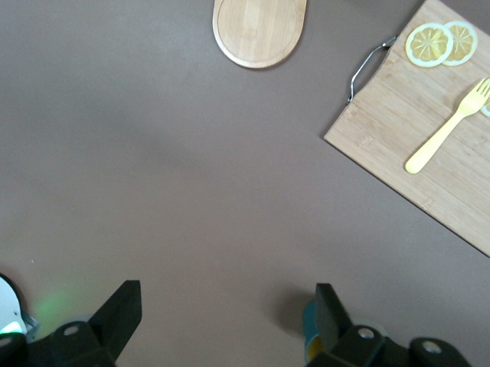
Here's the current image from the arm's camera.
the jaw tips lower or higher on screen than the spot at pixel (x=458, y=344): Higher.
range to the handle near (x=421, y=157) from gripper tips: 0.39 m.
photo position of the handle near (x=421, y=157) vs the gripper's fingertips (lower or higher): Higher.
